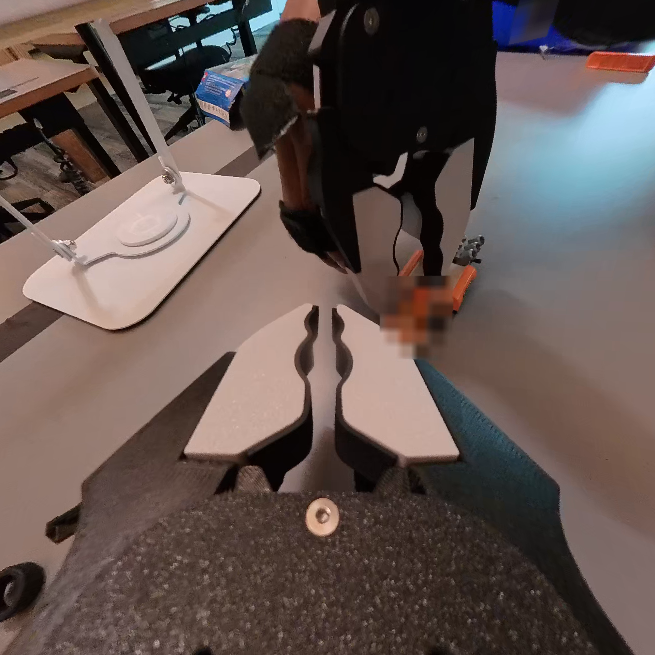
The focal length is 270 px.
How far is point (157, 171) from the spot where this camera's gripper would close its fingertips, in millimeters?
399

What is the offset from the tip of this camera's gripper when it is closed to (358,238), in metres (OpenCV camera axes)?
(0.016, -0.034, -0.009)

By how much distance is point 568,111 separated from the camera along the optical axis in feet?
1.072

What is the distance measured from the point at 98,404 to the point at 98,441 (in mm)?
28

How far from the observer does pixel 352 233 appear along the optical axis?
0.431ft

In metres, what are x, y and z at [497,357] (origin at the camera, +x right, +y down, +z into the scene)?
(0.106, 0.019, 0.172)

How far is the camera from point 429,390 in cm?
8.1

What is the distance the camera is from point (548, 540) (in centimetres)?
5.0

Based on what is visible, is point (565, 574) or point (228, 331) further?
point (228, 331)

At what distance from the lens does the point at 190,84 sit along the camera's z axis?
1.792 meters

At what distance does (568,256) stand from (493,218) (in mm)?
64

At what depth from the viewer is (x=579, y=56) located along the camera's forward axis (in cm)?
41.2

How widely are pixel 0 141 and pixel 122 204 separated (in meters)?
1.288

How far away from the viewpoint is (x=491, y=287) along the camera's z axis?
20.1 centimetres

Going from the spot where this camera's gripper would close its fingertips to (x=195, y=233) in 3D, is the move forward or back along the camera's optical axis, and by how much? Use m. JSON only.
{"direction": "forward", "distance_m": 0.140}

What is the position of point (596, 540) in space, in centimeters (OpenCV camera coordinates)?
(11.8, 9.3, 12.0)

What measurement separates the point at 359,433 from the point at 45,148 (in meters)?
3.948

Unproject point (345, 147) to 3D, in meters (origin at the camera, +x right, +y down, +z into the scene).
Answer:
(0.007, -0.071, 0.109)

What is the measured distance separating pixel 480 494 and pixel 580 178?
0.334 metres

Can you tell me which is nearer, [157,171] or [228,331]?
[228,331]

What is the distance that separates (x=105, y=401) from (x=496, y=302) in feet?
0.932

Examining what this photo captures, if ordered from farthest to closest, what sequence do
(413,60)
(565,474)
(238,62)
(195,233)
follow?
1. (238,62)
2. (195,233)
3. (565,474)
4. (413,60)

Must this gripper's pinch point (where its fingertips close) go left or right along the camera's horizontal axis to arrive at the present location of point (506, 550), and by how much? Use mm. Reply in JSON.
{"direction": "right", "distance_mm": 31}

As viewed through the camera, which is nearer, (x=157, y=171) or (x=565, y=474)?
(x=565, y=474)

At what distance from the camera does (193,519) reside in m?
0.048

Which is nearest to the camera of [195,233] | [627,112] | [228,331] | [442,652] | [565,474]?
[442,652]

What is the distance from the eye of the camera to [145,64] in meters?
1.230
